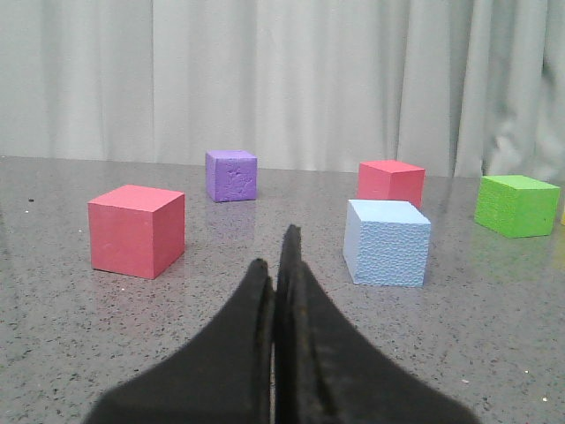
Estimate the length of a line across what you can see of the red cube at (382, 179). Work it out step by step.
Actual size ≈ 8.2 cm
Edge pixels: (358, 176), (422, 186)
Size in the image = √((422 - 358)² + (186 - 176)²) = 65 px
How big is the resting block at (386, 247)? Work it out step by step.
Actual size ≈ 8.1 cm
Edge pixels: (384, 285), (389, 200)
Size in the image = √((389 - 384)² + (285 - 200)²) = 85 px
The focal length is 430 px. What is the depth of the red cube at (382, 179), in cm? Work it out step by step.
Distance = focal length · actual size / size in the image = 430 · 8.2 / 65 = 54.2 cm
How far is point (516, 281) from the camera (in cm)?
40.0
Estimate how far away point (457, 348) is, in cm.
29.6
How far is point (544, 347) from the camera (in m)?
0.302
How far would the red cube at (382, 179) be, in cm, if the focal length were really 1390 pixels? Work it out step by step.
Distance = focal length · actual size / size in the image = 1390 · 8.2 / 65 = 175.4 cm
